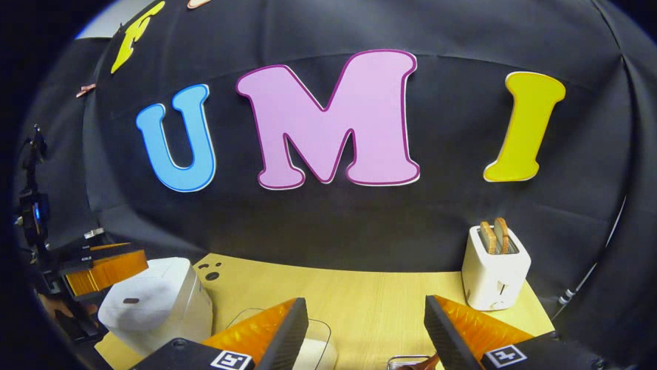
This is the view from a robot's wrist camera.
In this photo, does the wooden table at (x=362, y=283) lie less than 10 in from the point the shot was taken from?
no

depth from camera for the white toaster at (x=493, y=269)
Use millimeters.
355 mm

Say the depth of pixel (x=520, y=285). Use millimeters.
330 mm

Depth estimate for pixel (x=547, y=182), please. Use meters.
0.389 m

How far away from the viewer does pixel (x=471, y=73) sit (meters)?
0.350 m

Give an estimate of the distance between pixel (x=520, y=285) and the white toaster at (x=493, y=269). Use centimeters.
9.3 cm

